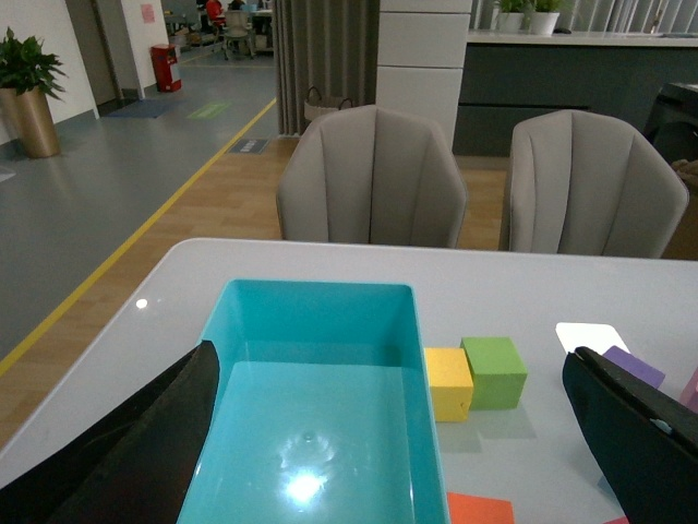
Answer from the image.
Straight-line distance, the surface at [384, 376] to the surface at [400, 356]: four centimetres.
The surface at [400, 356] has a depth from the camera of fifty-eight centimetres.
The surface at [394, 275] is at a depth of eighty-eight centimetres.
The additional distance from the camera to the surface at [632, 326], beyond the surface at [517, 481], is twenty-three centimetres.
Measured from the camera, the surface at [555, 202] is ninety-eight centimetres away.
Of the surface at [483, 332] and the surface at [384, 376], the one with the larger depth is the surface at [483, 332].
